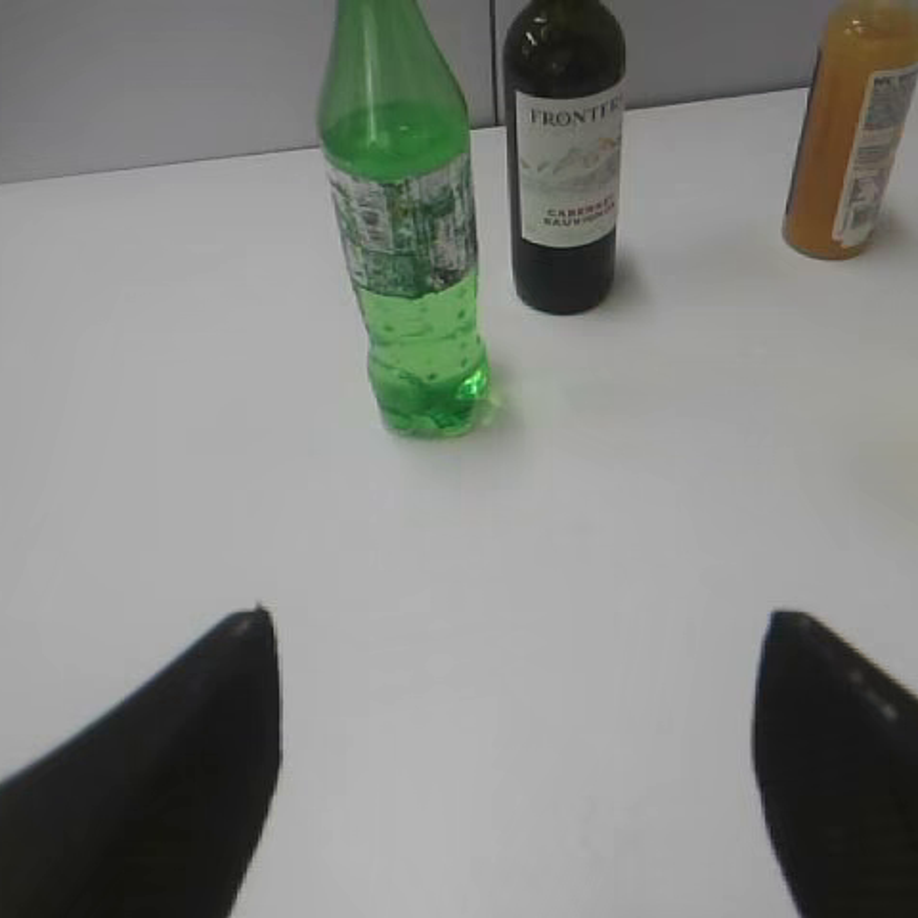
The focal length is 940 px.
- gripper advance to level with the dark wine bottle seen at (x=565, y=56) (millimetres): 369
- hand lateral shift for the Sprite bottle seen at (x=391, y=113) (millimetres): 45 to the left
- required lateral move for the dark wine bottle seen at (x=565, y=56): right
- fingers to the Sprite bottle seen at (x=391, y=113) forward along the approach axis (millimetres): 283
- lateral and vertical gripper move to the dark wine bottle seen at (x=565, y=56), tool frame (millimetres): 27 to the right / 83 up
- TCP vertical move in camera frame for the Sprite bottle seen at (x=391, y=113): up
